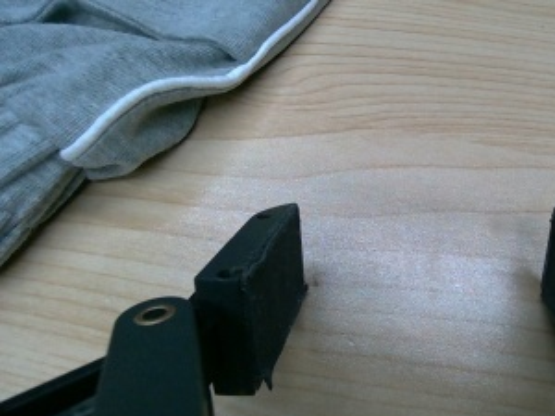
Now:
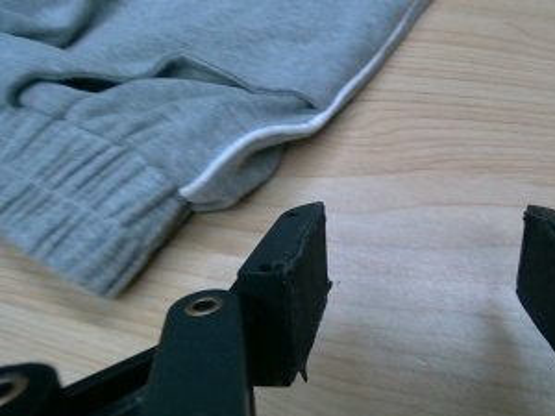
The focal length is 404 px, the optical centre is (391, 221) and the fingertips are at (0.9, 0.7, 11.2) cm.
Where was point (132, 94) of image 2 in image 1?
[7, 41]
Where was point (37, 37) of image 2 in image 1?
out of view
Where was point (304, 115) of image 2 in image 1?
[222, 68]
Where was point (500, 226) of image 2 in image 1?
[443, 188]
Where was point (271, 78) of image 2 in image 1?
[184, 27]
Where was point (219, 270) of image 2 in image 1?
[119, 247]
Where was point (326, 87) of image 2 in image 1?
[247, 36]
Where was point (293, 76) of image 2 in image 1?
[210, 24]
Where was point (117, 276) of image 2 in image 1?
out of view
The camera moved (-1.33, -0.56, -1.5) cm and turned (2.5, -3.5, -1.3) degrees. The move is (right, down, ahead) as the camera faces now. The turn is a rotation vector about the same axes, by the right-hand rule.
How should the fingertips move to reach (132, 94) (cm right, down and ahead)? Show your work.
Match in image 1: (7, 41)
Lens distortion: small
Without the rotation = (7, 41) rotated by (-2.5, 3.5, 1.3) degrees = (61, 63)
Disparity in x = 61 − 132 = -71 px
Pixels from centre = 61 − 391 = -330 px
Depth = (focal length × move right − pixels from centre × move ahead) / disparity = (404 × (-1.33) − (-330) × (-1.5)) / (-71) = (-537.32 − 495) / (-71) = -1032.32 / (-71) = 14.5 cm
Right of the camera = (x − centre x) × depth / focal length = (132 − 391) × 14.5 / 404 = -9.3 cm
Down from the camera = (y − centre y) × depth / focal length = (94 − 221) × 14.5 / 404 = -4.6 cm
From the fingertips = (right, down, depth) − fingertips = (-9.3, -4.6, 14.5) − (0.9, 0.7, 11.2) = (-10.2, -5.3, 3.3) cm
Between the fingers? no
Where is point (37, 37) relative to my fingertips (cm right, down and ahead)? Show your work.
Match in image 1: out of view, so can't triangulate
Depth by eye ≈ 18.2 cm
Right of the camera ≈ -16.1 cm
Down from the camera ≈ -8.4 cm
From the fingertips = (right, down, depth) − fingertips = (-16.1, -8.4, 18.2) − (0.9, 0.7, 11.2) = (-17.0, -9.1, 7.0) cm
Between the fingers? no
